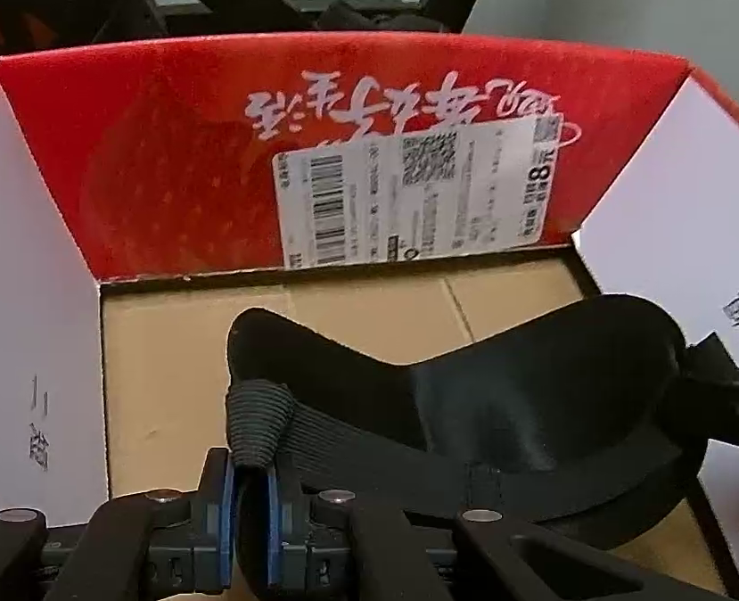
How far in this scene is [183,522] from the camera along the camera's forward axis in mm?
100

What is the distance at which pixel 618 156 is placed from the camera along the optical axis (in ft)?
1.015

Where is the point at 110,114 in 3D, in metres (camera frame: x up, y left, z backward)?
(0.068, 0.091, -0.221)

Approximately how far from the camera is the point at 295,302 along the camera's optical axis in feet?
0.987

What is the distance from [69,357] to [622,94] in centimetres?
25.9

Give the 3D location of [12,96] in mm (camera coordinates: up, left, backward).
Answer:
(73, 123, -203)

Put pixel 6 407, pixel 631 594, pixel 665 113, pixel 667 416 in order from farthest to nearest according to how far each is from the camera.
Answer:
pixel 665 113 > pixel 667 416 > pixel 6 407 > pixel 631 594

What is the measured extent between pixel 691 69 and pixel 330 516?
28.4 cm

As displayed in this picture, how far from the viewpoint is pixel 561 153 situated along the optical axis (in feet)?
0.975

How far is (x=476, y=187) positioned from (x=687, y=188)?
0.104m

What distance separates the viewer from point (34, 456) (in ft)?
0.534

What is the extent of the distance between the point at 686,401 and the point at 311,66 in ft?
0.574

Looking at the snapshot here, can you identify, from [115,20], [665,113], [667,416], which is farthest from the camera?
[115,20]

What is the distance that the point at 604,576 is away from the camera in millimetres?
80

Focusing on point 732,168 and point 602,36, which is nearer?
point 732,168

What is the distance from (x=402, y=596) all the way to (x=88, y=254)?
232 millimetres

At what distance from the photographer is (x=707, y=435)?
0.196m

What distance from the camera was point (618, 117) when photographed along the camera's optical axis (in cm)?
29.1

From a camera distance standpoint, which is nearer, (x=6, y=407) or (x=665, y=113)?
(x=6, y=407)

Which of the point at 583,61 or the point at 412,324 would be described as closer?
the point at 583,61

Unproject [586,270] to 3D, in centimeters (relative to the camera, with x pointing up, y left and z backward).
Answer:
(1.6, -11.7, -34.5)

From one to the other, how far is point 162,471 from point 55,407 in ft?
0.199

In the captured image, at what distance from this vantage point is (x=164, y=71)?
21.7cm
